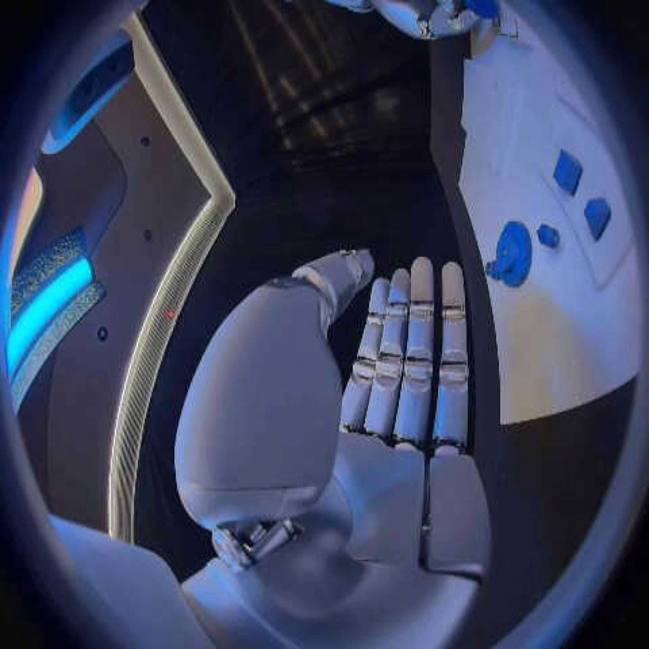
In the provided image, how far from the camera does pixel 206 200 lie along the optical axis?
1.315m

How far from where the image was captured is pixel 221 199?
4.634 feet

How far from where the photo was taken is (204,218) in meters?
1.345

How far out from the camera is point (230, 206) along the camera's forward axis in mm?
1520

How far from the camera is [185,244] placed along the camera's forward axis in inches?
49.36

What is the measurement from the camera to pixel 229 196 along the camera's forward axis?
1471 millimetres
